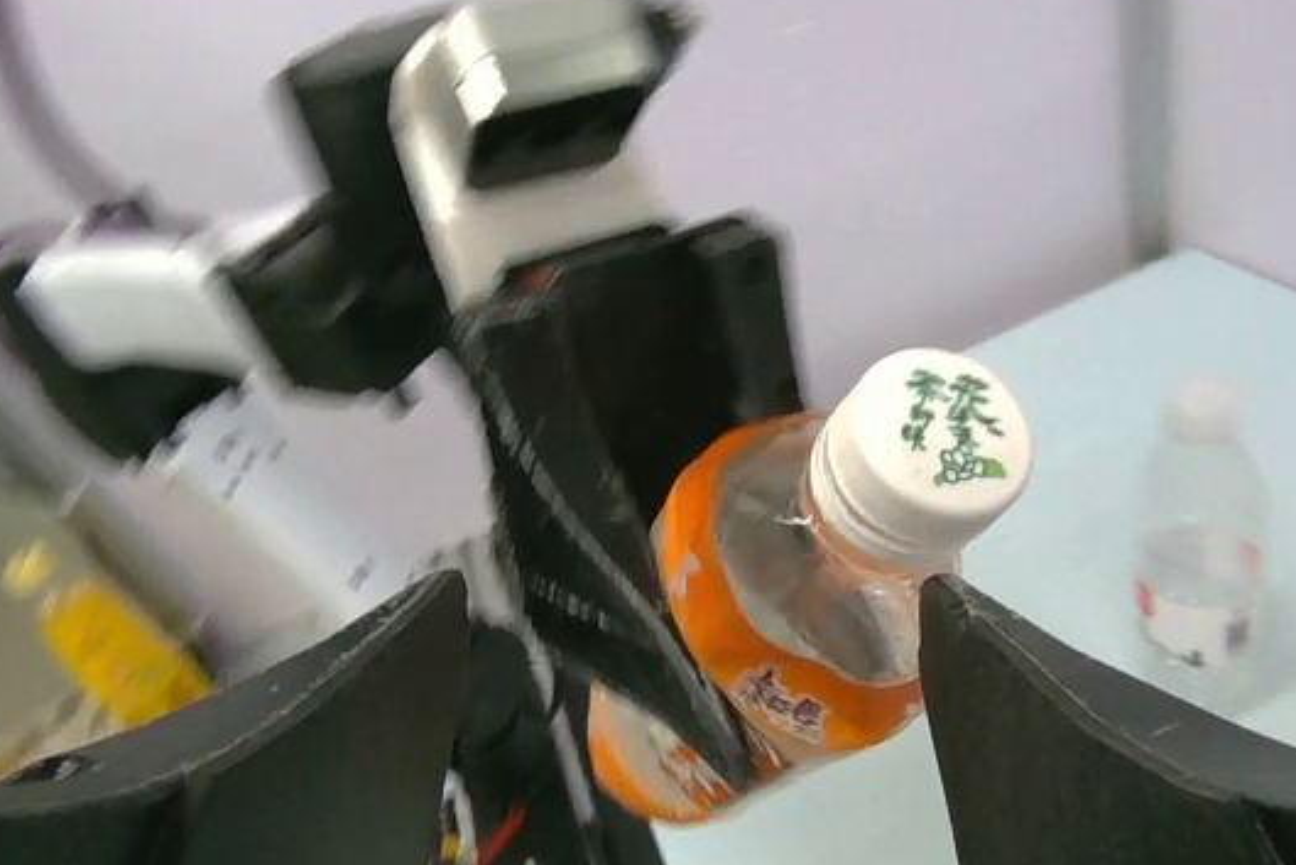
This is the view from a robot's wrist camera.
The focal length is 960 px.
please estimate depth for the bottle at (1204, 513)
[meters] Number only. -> 0.476
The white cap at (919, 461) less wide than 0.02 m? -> no
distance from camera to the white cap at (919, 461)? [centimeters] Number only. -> 14.2
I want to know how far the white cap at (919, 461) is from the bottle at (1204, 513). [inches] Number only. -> 15.7
